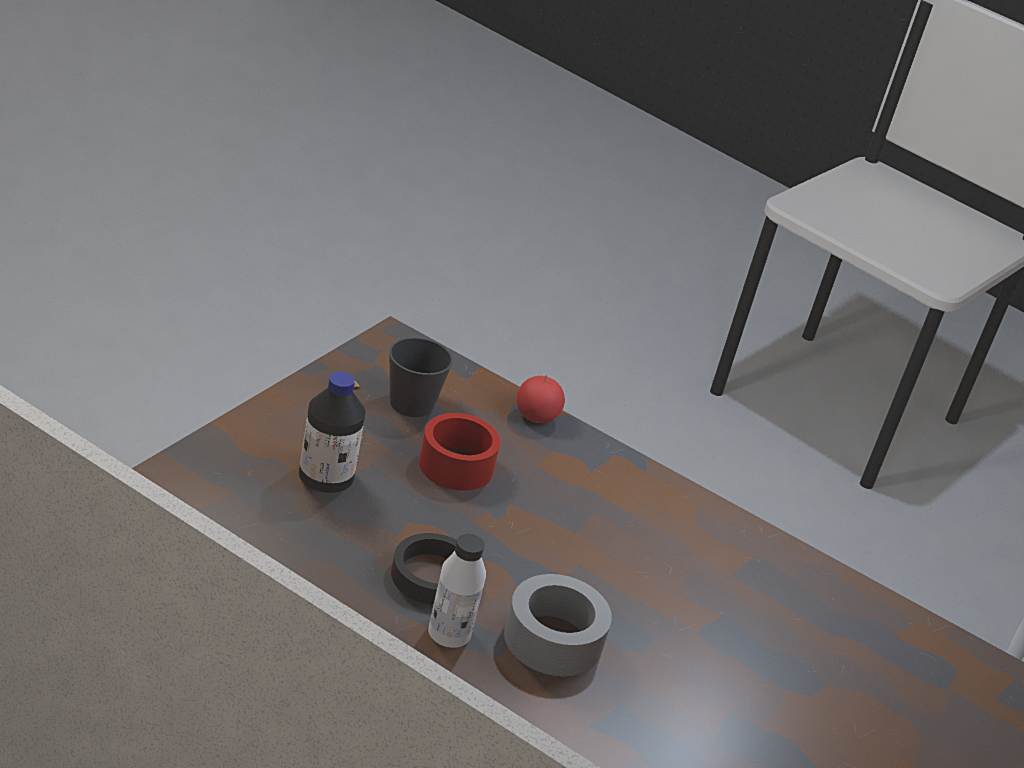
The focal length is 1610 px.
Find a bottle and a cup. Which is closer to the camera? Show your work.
Bottle: pixel (458, 593), depth ≈ 172.6 cm
Cup: pixel (417, 375), depth ≈ 205.4 cm
Compare the depths: 172.6 < 205.4
Closer to the camera: bottle
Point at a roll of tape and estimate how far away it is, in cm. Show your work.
Position in the image: (454, 464)
Endpoints: (422, 444), (496, 459)
Size in the image = √((496 - 422)² + (459 - 444)²) = 76 px
Physical size ≈ 9.3 cm
Distance from the camera = focal length · physical size / size in the image = 1610 · 9.3 / 76 = 197.0 cm
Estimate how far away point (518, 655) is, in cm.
177.3
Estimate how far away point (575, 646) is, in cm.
174.4
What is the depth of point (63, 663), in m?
1.711
